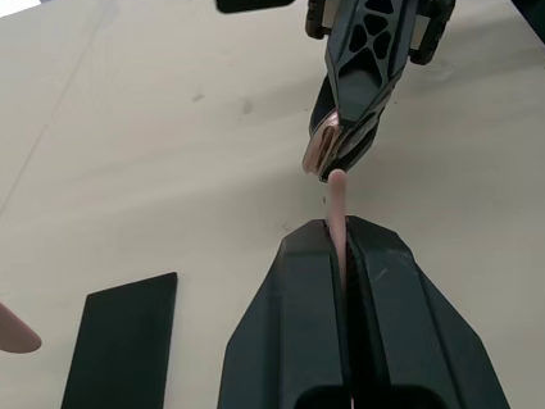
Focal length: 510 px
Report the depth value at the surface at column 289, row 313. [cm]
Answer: ~6.7 centimetres.
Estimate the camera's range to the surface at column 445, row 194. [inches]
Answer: ~10.4 inches.
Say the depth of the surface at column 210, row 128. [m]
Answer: ~0.384 metres.
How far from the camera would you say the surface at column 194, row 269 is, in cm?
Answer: ~28.9 centimetres.
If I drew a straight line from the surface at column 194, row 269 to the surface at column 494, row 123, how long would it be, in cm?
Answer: ~19.4 centimetres.
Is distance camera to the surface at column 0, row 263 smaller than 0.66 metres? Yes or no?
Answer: Yes.
